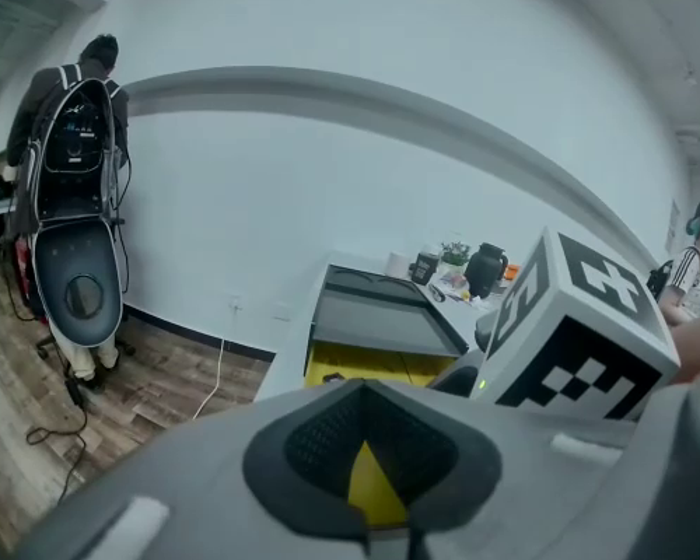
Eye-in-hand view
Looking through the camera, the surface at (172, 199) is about 916mm away.
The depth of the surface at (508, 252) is 949mm.
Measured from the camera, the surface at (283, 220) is 945mm away.
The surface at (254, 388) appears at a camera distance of 1075mm.
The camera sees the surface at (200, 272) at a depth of 1058mm.
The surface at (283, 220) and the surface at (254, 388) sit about 927mm from each other.
